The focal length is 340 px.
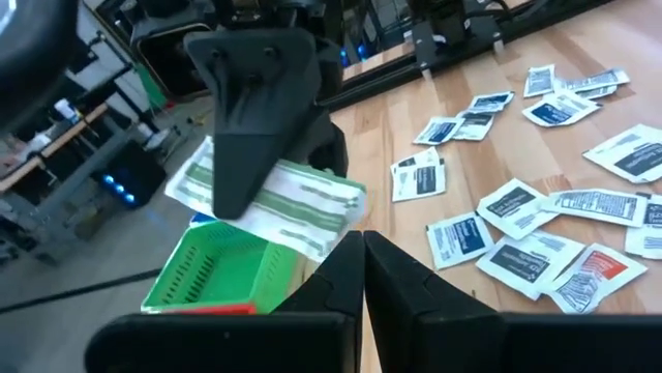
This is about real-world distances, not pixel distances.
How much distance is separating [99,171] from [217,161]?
3.421 metres

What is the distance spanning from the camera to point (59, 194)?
9.073ft

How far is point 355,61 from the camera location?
1.816 meters

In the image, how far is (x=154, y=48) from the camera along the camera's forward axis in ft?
0.584

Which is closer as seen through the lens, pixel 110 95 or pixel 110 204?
pixel 110 204

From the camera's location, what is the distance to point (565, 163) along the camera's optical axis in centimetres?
29.6

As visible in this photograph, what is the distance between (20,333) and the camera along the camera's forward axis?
2.497 meters

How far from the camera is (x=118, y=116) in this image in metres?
3.567

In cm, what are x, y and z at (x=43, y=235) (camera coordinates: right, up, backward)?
(-266.0, -42.2, -304.8)

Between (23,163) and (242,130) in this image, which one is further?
(23,163)

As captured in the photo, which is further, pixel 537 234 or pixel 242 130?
pixel 537 234

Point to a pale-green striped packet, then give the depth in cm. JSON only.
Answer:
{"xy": [271, 202], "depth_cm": 13.7}

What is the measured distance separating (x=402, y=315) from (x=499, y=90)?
1.412 feet

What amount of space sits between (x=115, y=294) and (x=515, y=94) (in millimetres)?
2614

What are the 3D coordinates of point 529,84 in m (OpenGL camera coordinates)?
(0.234, 0.125, -0.397)

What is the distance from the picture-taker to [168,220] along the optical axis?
268.3 centimetres

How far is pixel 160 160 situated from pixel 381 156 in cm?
388.5

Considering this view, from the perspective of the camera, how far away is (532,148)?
12.84 inches
